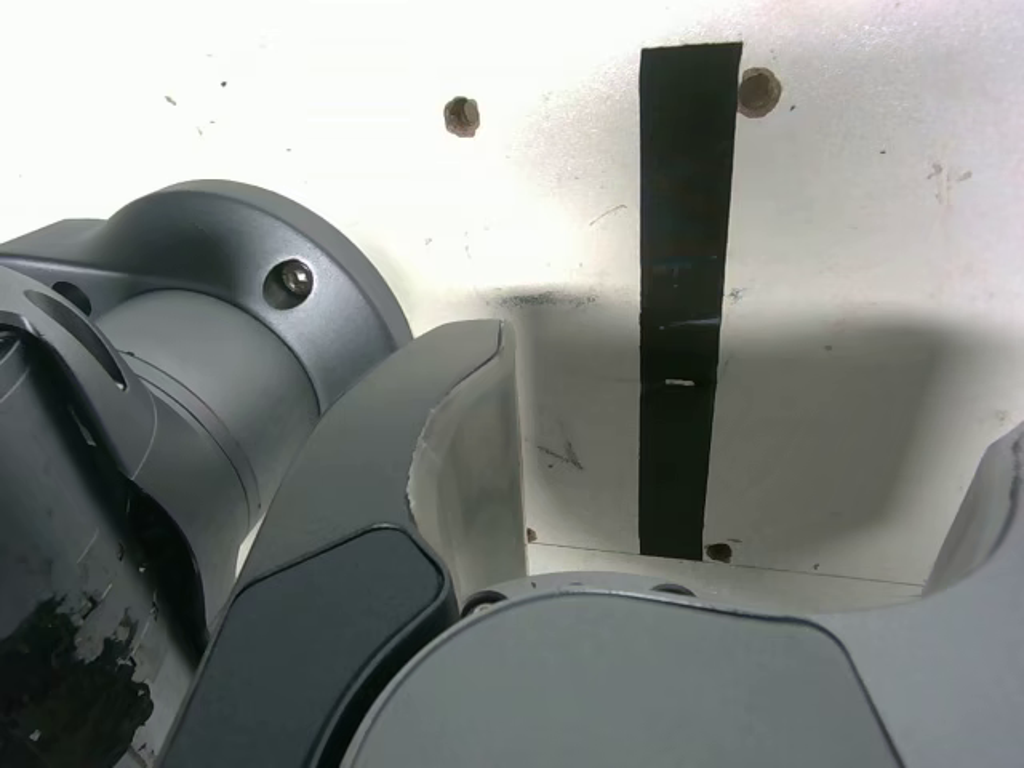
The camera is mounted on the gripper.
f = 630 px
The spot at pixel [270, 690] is 12 cm above the table.
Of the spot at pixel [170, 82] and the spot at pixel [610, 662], the spot at pixel [610, 662] is higher.
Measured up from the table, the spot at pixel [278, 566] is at 11 cm.
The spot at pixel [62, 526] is 10 cm above the table.
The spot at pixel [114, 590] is 9 cm above the table.
